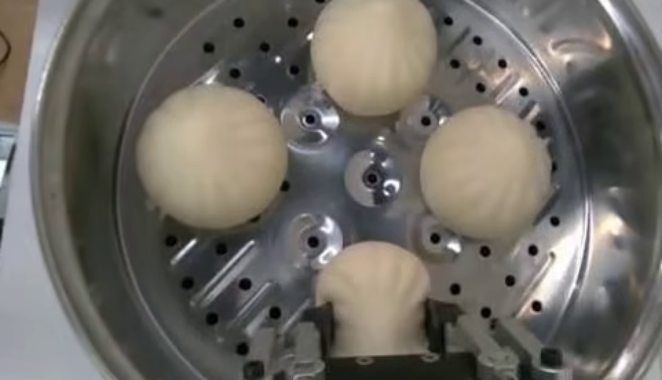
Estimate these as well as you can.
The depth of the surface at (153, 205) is 251 millimeters.
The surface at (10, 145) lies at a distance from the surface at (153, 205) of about 835 millimeters.
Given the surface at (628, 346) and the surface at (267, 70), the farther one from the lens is the surface at (267, 70).
